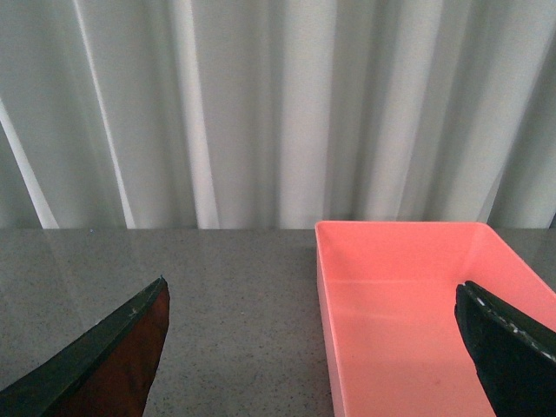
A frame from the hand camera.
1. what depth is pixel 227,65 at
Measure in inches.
about 20.7 inches
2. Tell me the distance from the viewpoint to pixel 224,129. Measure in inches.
about 22.6 inches
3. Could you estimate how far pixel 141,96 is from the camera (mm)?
about 556 millimetres
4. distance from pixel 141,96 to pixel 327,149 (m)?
about 0.317 metres
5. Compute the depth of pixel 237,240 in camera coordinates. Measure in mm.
about 638 millimetres
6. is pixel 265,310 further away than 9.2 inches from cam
yes
